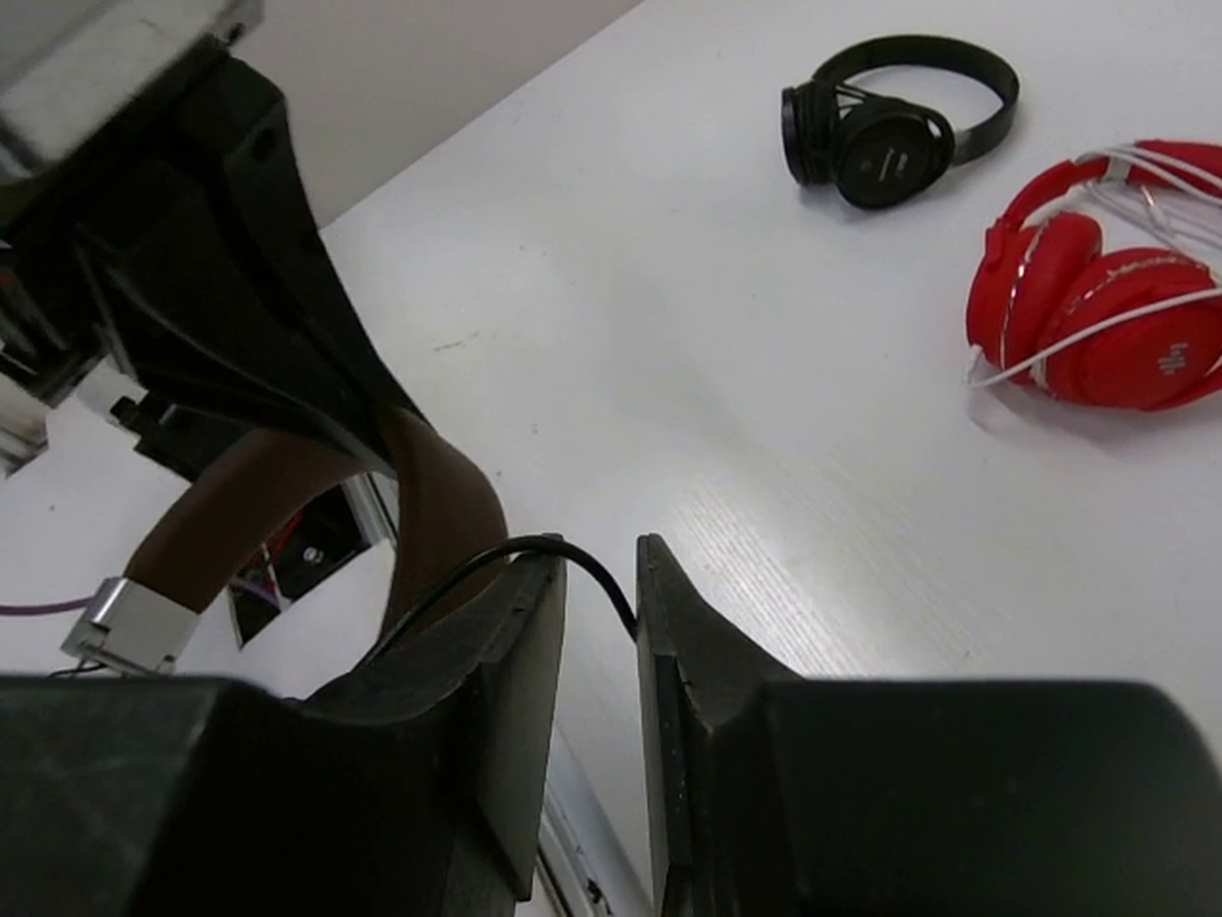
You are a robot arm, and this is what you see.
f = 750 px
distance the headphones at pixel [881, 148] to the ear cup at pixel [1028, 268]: 15.6 cm
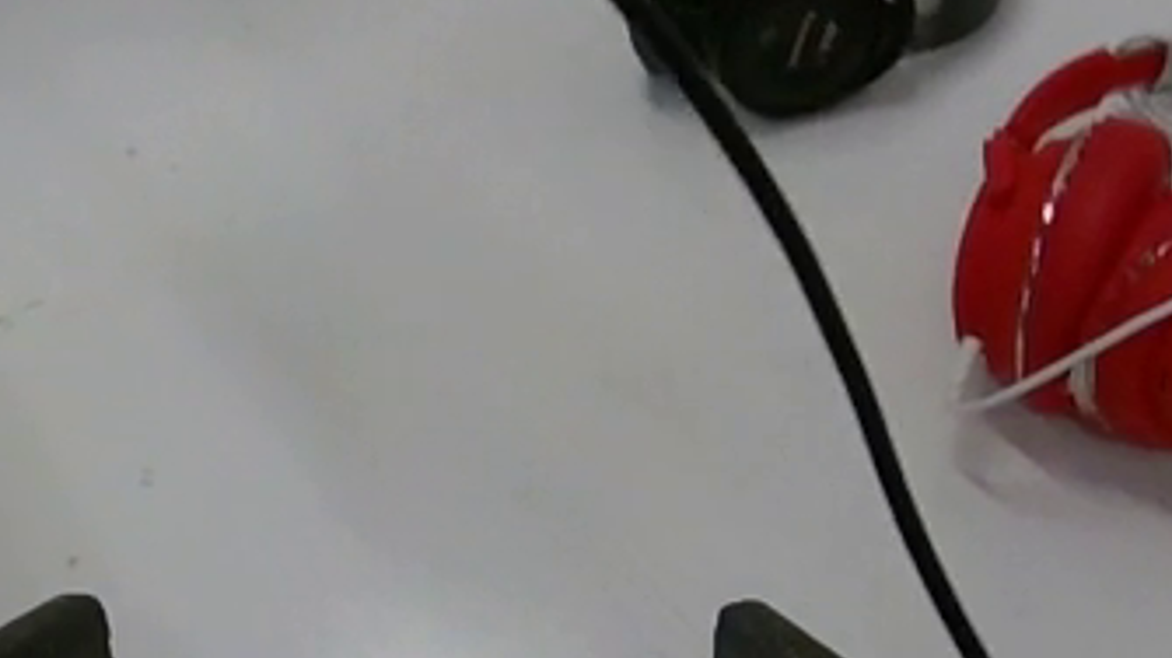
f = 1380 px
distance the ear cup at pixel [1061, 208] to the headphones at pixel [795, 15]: 15.7 cm
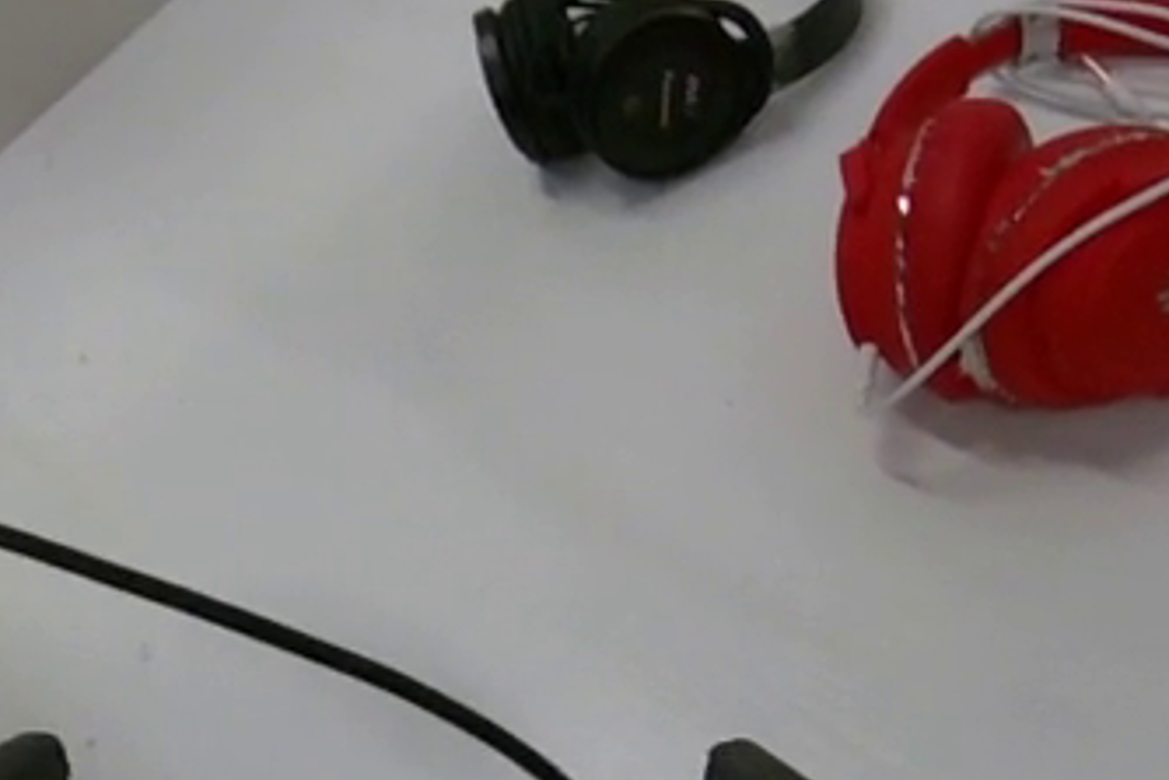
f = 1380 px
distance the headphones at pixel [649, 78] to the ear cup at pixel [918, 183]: 15.7 cm
